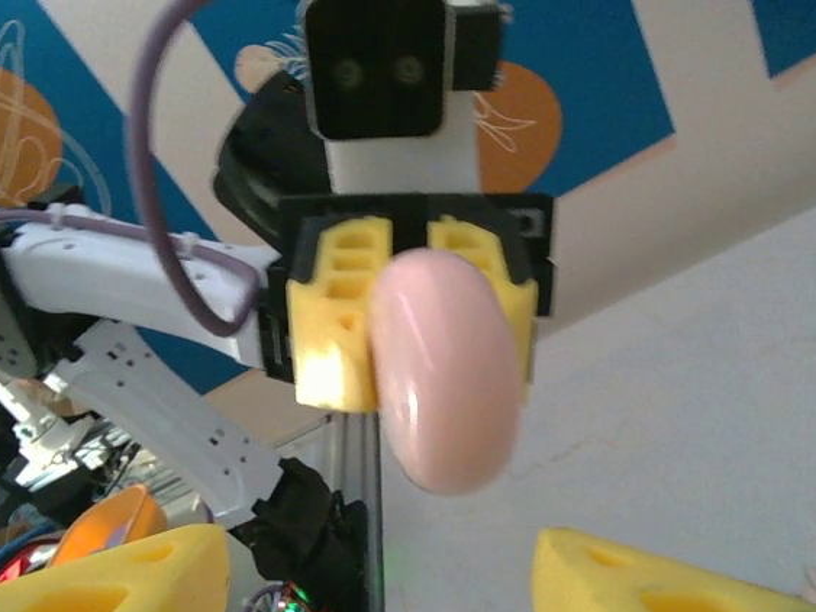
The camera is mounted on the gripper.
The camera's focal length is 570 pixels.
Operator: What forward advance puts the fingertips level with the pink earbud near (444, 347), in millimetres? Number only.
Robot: 21
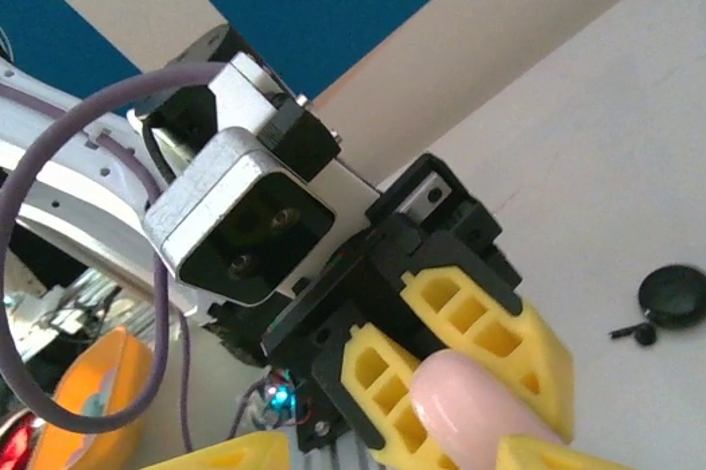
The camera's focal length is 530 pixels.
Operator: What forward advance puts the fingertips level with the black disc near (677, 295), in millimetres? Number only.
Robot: 248
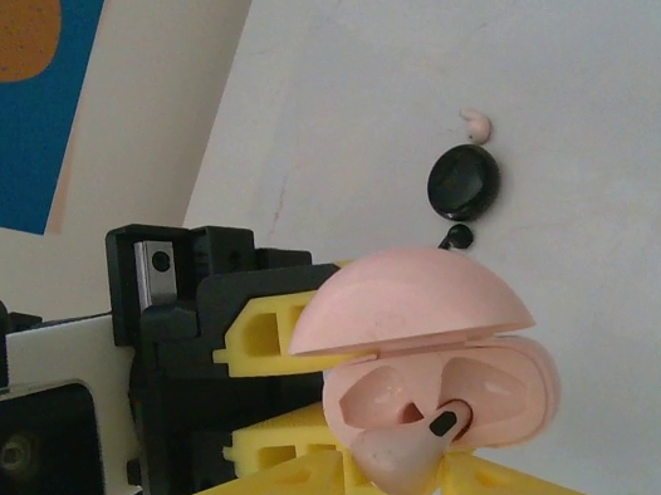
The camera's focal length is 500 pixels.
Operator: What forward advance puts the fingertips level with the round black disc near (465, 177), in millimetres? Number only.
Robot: 239
